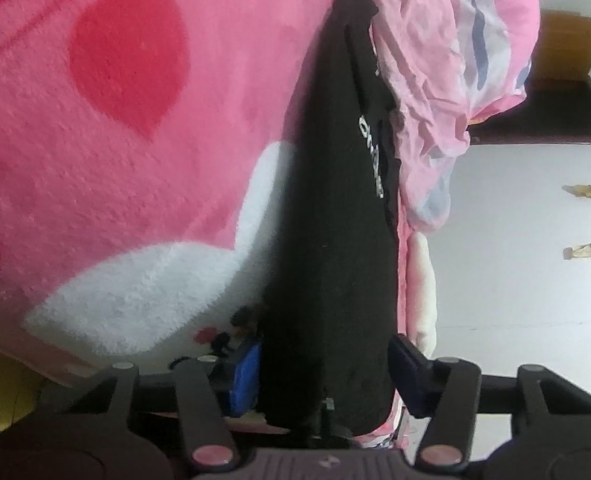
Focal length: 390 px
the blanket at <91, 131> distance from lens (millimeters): 95
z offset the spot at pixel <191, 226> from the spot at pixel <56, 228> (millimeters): 37
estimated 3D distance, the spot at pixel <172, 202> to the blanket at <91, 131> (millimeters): 39
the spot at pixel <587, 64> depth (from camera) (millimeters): 2087
